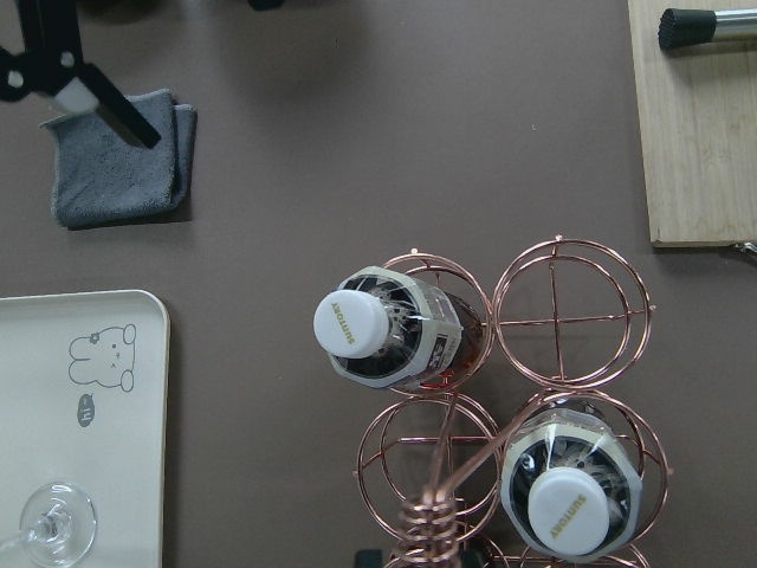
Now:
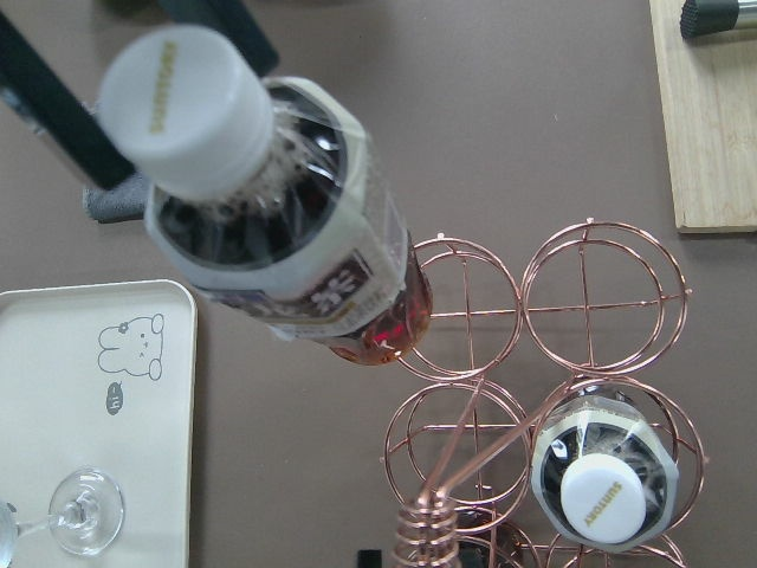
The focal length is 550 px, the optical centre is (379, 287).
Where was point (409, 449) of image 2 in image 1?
[383, 462]
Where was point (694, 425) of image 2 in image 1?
[659, 438]
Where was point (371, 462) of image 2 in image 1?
[345, 475]
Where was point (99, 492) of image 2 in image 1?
[71, 506]
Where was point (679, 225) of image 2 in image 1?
[653, 239]
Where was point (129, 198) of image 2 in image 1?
[100, 205]
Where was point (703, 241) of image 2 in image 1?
[676, 256]
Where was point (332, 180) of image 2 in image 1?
moved
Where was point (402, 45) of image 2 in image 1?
[379, 50]
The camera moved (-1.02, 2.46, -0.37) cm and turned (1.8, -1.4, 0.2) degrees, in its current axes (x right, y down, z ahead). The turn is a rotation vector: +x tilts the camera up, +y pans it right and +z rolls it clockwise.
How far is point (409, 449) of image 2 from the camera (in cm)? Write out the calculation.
Same point in image 1: (383, 462)
Lens distortion: small
Without the rotation = (383, 462) rotated by (-1.8, 1.4, -0.2) degrees = (397, 481)
Disparity in y = 481 - 449 = 32 px
Pixels from centre = 481 - 287 = 194 px
Depth = (focal length · move down - pixels from centre · move ahead) / disparity = (550 · 2.46 - 194 · (-0.37)) / 32 = (1353 - (-71.78)) / 32 = 1424.78 / 32 = 44.5 cm
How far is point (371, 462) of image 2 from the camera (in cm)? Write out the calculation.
Same point in image 1: (345, 475)
Lens distortion: small
Without the rotation = (345, 475) rotated by (-1.8, 1.4, -0.2) degrees = (359, 494)
Disparity in y = 494 - 462 = 32 px
Pixels from centre = 494 - 287 = 207 px
Depth = (focal length · move down - pixels from centre · move ahead) / disparity = (550 · 2.46 - 207 · (-0.37)) / 32 = (1353 - (-76.59)) / 32 = 1429.59 / 32 = 44.7 cm
